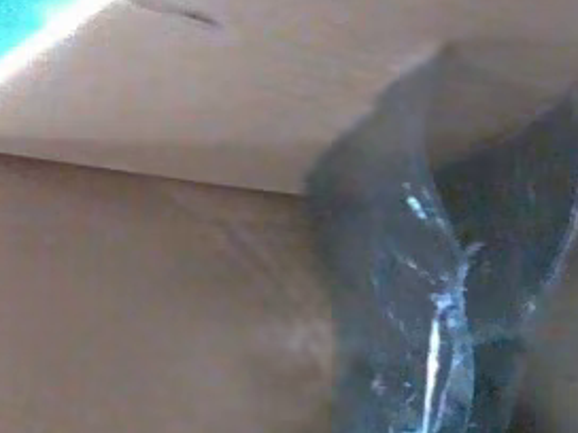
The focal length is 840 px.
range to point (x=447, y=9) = 16.0 centimeters
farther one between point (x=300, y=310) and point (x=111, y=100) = point (x=300, y=310)
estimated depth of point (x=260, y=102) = 21.1 centimeters
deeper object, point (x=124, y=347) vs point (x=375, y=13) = point (x=124, y=347)
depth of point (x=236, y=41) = 17.6 centimeters
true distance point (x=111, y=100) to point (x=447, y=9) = 9.0 centimeters
